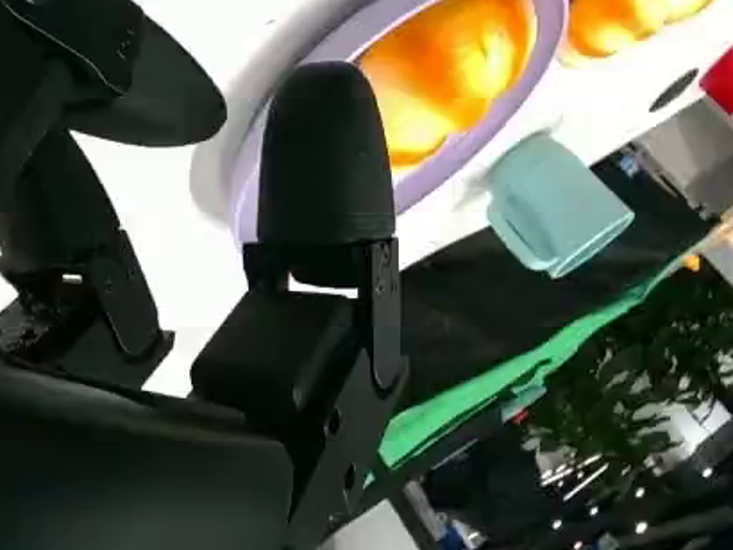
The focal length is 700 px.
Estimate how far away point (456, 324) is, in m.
0.817
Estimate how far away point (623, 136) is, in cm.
73.2
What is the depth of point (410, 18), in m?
0.278
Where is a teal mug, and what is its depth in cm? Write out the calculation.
Location: (553, 211)
Opposite edges: (507, 248), (587, 168)
Apparent size = sqrt((587 - 507)^2 + (248 - 168)^2) = 113 px
Actual size: about 8.7 cm
Distance = focal length * actual size / apparent size = 700 * 8.7 / 113 = 53.9 cm
